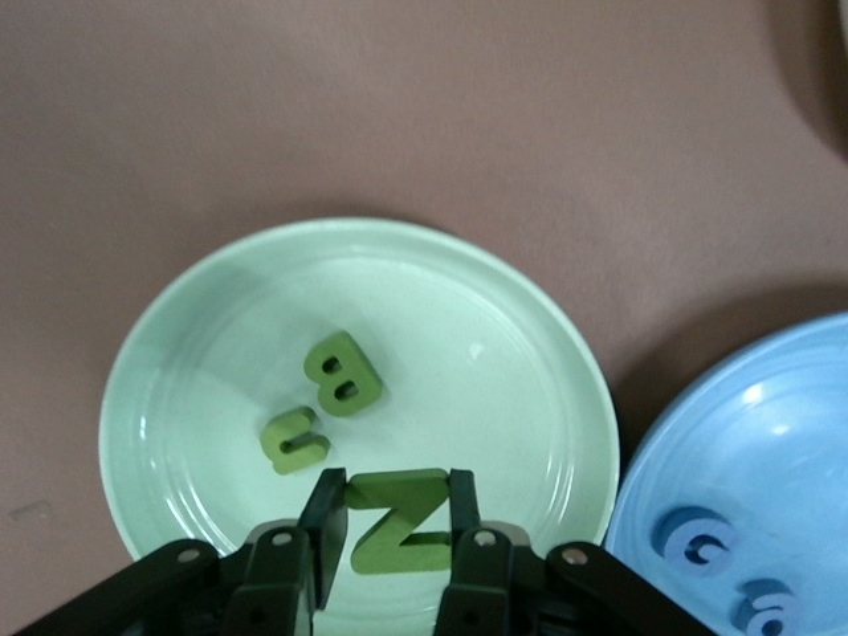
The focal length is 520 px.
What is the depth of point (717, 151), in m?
0.190
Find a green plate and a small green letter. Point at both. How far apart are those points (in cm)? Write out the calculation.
Green plate: pixel (496, 391), depth ≈ 21.0 cm
Small green letter: pixel (337, 365), depth ≈ 20.4 cm
Offset across the image ≈ 6.5 cm
Depth offset = 21.0 − 20.4 = 0.6 cm
Straight-line distance = √(offset across the image² + depth offset²) = √(6.5² + 0.6²) = 6.5 cm
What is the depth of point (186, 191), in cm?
19.4
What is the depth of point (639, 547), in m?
0.228
